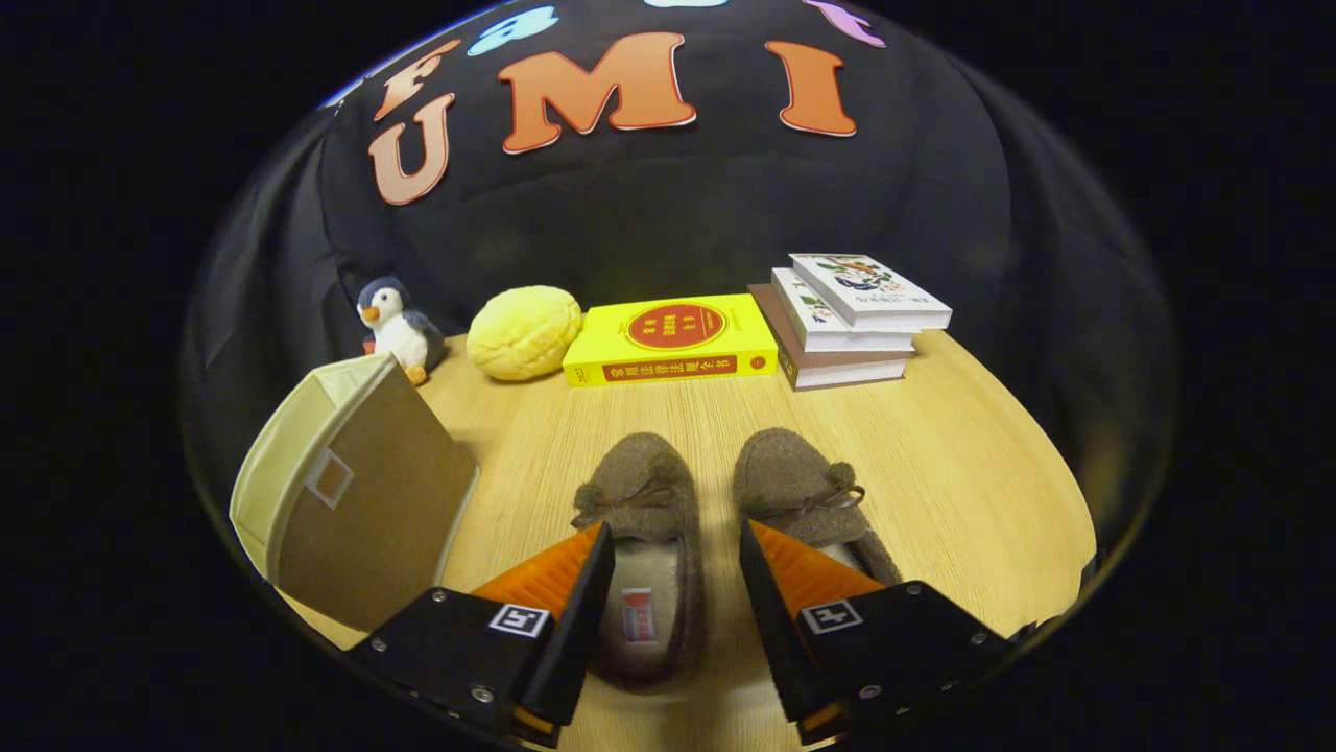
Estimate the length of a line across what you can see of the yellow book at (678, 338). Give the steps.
Real size ≈ 25.6 cm
Opposite edges: (569, 347), (769, 332)
Size in the image = sqrt((769 - 569)^2 + (347 - 332)^2) = 201 px
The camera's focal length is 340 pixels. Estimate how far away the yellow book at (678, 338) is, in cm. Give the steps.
Distance from the camera = focal length * real size / size in the image = 340 * 25.6 / 201 = 43.3 cm
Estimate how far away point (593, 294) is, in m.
0.647
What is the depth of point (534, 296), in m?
0.405
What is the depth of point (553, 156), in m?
0.446
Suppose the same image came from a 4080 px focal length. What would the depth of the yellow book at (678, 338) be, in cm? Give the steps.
Distance from the camera = focal length * real size / size in the image = 4080 * 25.6 / 201 = 519.6 cm
